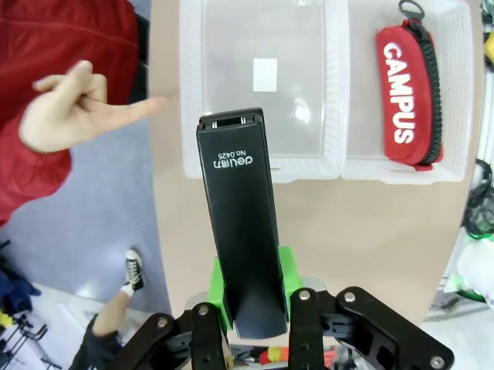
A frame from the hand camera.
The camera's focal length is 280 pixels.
Query: What's the distance to the stapler near (241, 223) from the camera position?
Result: ~11.7 cm
Query: gripper aperture needed for the stapler near (241, 223)?
Result: ~2.7 cm
